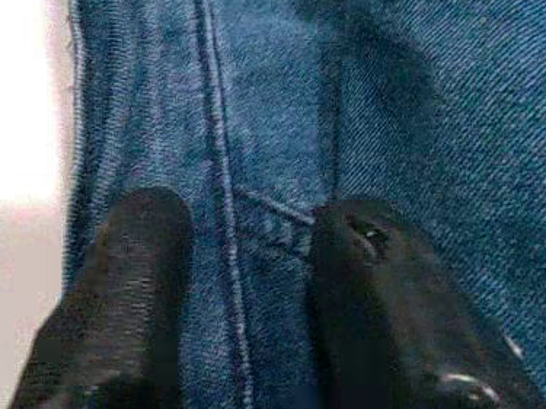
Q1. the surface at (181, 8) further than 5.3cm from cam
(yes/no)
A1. yes

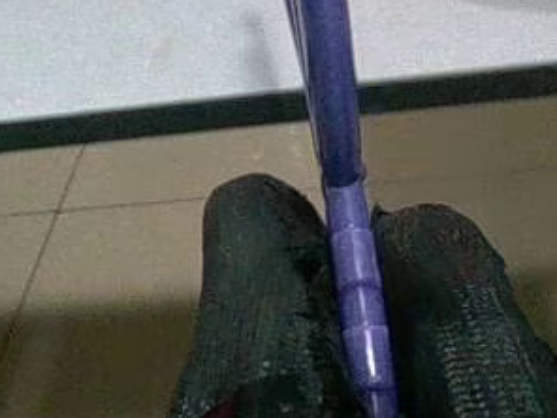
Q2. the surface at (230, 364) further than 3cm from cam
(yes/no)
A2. yes

